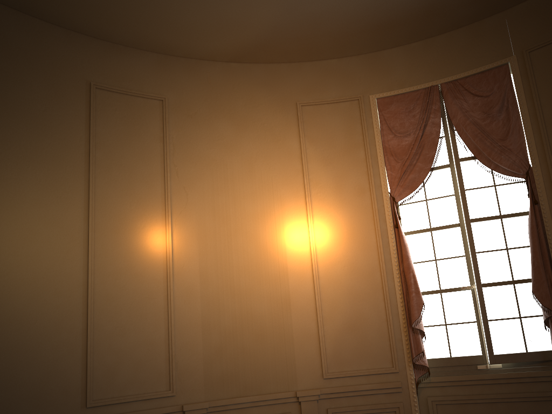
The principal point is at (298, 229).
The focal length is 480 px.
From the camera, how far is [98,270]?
4.02 m

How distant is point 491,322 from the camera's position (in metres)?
4.35

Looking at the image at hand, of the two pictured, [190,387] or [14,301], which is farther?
[190,387]

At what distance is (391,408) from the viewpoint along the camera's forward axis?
14.2 feet

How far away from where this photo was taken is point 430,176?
4910 mm

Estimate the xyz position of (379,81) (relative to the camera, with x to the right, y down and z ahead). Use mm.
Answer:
(862, -1561, 5042)

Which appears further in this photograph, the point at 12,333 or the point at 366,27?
the point at 366,27

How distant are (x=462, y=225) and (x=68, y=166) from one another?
3.65 m

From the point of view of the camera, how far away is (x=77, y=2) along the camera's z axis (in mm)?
4036

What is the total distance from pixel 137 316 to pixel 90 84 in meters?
2.13

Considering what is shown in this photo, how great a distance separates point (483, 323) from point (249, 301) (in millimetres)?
2160

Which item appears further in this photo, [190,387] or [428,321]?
[428,321]

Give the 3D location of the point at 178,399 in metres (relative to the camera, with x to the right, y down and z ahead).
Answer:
(-1.03, 1.46, 4.09)

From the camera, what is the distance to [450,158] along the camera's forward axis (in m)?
4.84

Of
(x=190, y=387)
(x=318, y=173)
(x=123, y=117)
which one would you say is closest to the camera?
(x=190, y=387)

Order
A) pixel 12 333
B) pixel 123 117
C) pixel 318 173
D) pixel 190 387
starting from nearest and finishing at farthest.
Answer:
pixel 12 333
pixel 190 387
pixel 123 117
pixel 318 173

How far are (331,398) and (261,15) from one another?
11.7ft

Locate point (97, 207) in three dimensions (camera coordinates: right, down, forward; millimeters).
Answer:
(-1738, -189, 4138)

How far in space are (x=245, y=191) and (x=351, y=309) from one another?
1.56 m

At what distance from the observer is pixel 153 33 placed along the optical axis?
14.8 feet

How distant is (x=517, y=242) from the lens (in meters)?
4.44

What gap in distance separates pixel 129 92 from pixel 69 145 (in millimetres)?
805

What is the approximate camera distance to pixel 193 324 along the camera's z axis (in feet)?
14.1
